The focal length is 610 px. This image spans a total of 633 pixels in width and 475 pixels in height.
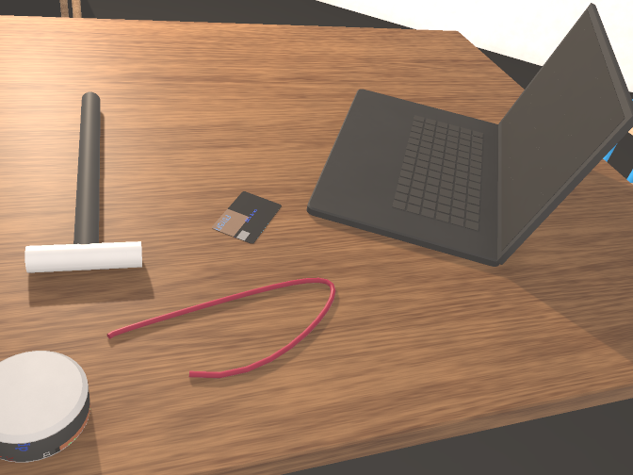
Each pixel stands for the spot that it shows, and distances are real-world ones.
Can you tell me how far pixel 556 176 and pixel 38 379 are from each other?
56.1 centimetres

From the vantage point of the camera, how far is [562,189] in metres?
0.657

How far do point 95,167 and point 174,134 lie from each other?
152mm

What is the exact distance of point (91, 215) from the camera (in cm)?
65.3

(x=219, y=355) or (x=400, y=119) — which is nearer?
(x=219, y=355)

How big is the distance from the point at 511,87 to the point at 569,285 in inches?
21.52

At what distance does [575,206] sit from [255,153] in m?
0.458

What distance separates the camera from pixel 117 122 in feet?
2.764

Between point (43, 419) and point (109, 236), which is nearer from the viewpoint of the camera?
point (43, 419)

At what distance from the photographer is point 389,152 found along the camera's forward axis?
880 millimetres

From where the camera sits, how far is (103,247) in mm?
616

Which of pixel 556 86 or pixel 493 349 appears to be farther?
pixel 556 86

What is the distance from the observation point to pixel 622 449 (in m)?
1.384

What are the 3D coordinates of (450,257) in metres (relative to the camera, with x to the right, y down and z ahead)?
(0.162, 0.024, 0.739)

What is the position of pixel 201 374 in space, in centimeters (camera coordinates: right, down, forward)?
(-10.3, 12.3, 54.5)

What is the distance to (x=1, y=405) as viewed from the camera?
1.500 feet

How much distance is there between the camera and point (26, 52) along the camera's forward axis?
37.52 inches
